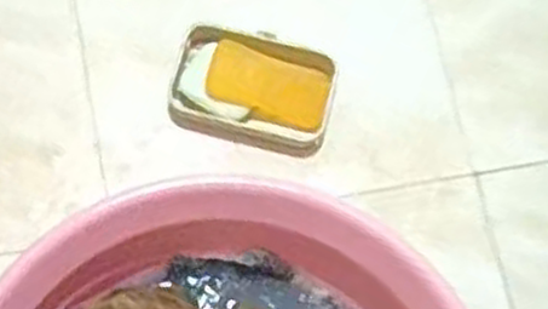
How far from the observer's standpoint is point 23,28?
789 millimetres

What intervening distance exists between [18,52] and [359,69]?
0.29m

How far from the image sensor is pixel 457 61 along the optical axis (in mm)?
819

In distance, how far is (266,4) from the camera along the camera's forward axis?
81.5 cm

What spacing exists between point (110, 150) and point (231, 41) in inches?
5.25

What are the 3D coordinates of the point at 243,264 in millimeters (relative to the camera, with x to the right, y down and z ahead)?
(-22, 81, 674)

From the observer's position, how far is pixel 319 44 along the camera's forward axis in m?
0.80

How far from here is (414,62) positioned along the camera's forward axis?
2.671ft

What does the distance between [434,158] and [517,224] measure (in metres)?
0.09

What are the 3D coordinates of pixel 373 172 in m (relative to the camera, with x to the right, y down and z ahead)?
(0.081, 0.015, 0.768)

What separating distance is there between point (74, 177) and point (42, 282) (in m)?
0.17

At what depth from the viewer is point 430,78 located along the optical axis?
2.660ft

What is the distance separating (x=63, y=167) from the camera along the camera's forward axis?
2.460 ft

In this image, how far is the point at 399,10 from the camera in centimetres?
83.0

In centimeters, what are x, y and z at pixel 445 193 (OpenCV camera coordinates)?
(14.0, 3.2, 76.8)

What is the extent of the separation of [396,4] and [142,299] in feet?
1.33

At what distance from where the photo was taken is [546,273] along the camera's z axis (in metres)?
0.76
